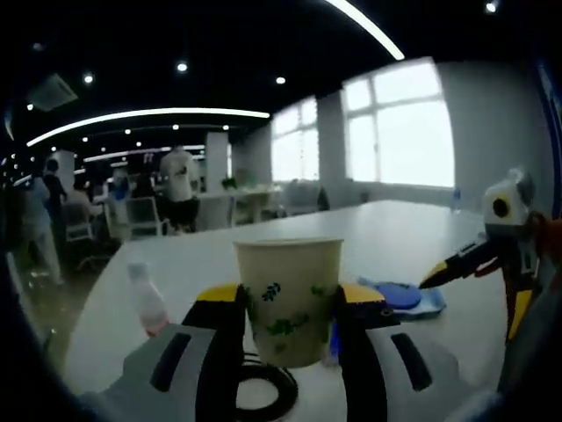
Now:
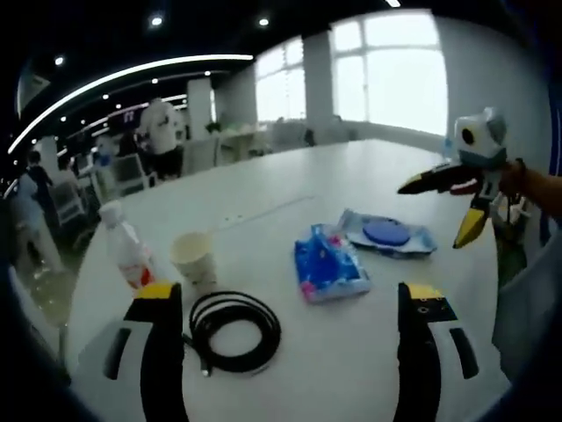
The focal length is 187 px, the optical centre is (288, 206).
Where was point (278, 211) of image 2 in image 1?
hidden
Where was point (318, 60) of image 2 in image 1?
[331, 120]
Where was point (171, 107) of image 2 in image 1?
[190, 157]
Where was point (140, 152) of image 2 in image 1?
[156, 196]
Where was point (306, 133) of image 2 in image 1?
[320, 195]
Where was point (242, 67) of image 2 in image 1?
[259, 125]
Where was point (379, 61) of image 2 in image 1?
[389, 119]
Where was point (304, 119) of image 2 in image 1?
[317, 180]
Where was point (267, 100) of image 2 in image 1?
[282, 160]
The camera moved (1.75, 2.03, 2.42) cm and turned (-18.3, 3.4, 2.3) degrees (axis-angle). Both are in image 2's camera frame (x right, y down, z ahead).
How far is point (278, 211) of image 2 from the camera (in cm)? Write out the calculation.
Match in image 1: hidden, so can't triangulate
Depth by eye ≈ 47.3 cm
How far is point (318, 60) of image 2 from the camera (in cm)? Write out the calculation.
Match in image 1: (331, 120)
Lens distortion: too large to triangulate
Depth by eye ≈ 233.7 cm
